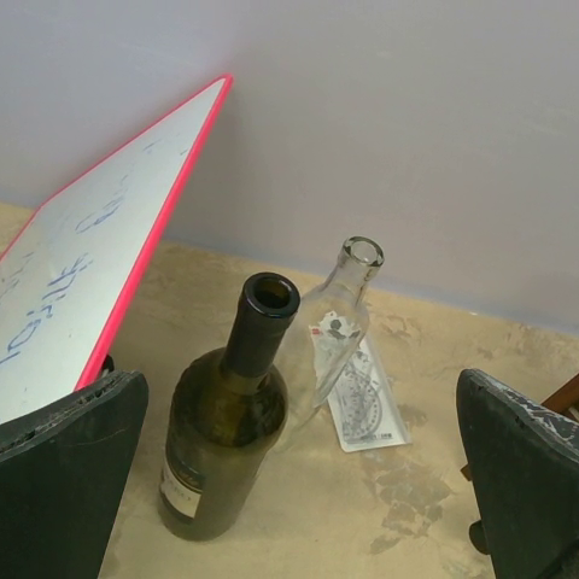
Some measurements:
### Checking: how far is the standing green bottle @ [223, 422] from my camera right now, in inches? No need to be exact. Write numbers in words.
twelve inches

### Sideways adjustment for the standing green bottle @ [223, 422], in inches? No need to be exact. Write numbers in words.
left two inches

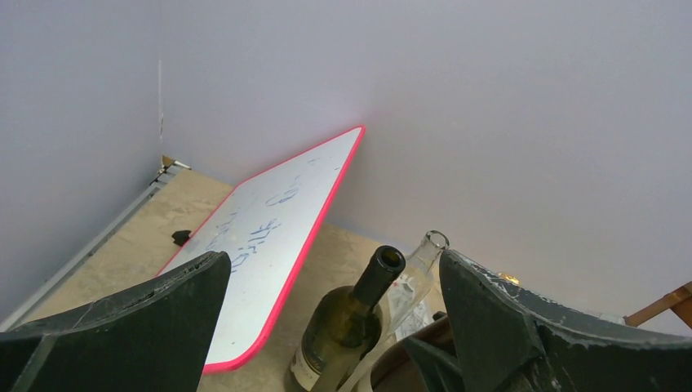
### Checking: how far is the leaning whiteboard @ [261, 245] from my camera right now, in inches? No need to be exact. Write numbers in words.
fifteen inches

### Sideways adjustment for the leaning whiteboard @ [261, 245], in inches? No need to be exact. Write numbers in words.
left four inches

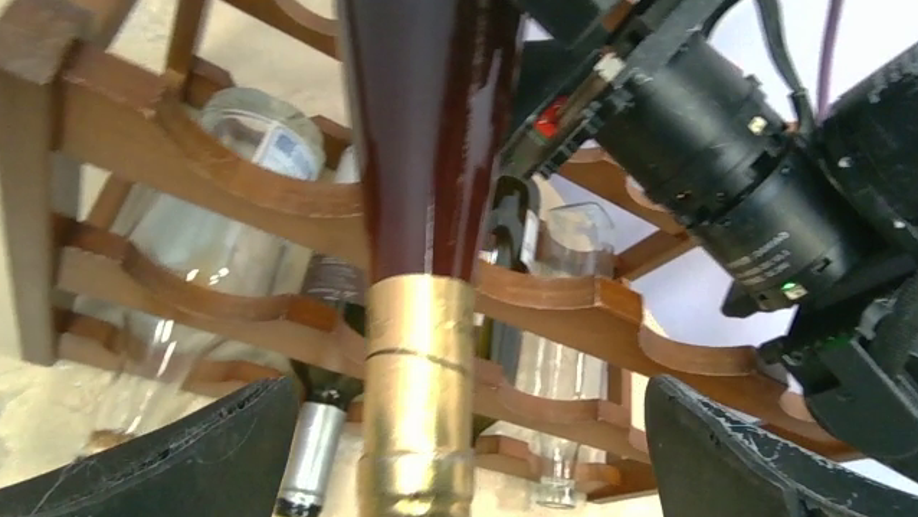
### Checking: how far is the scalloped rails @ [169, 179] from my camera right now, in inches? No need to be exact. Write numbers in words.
eight inches

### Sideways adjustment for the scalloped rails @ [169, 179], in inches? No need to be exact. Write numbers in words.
left four inches

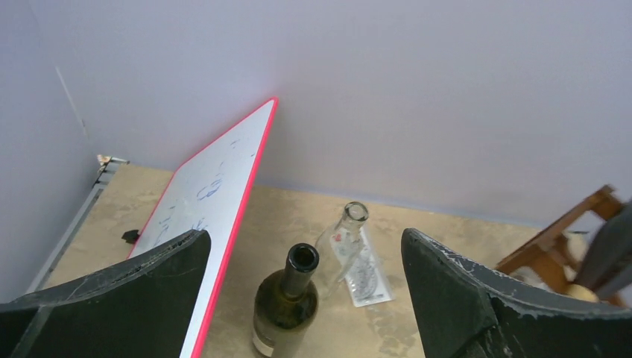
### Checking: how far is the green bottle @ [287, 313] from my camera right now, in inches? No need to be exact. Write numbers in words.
fourteen inches

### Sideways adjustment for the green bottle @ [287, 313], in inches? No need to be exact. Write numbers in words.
left one inch

